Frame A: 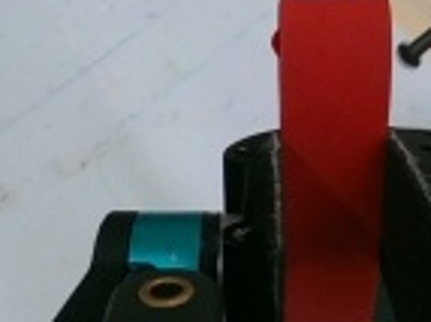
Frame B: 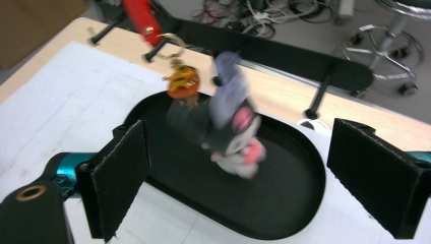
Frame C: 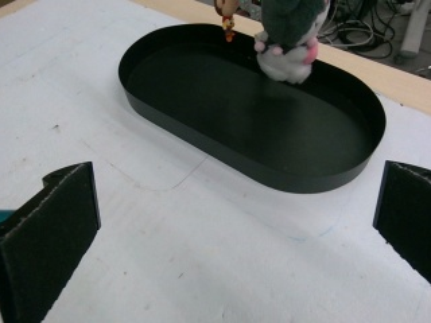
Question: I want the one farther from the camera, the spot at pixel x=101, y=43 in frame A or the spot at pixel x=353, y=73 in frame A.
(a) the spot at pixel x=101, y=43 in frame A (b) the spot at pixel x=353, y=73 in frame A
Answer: a

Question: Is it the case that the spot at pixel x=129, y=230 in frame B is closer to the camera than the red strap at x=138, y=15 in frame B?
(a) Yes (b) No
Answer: b

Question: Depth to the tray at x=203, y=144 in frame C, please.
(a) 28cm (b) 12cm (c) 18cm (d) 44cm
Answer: a

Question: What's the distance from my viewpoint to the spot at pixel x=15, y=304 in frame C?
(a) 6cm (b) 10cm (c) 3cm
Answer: a

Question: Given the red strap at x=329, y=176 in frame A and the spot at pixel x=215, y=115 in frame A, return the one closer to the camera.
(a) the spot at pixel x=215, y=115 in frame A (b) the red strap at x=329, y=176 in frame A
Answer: b

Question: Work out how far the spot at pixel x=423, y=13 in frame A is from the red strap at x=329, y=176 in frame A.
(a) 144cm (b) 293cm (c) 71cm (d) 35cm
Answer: d

